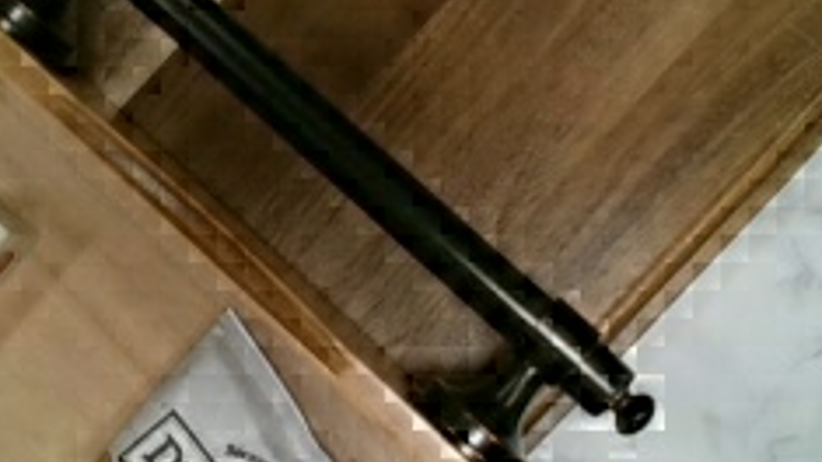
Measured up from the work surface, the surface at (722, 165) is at 1.5 cm.
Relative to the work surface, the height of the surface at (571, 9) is 1.8 cm.
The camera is 45.2 cm above the work surface.
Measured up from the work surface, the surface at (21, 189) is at 2.6 cm.
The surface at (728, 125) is 1.5 cm above the work surface.
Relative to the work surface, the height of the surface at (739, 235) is 0.0 cm.
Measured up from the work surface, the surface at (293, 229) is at 2.0 cm.
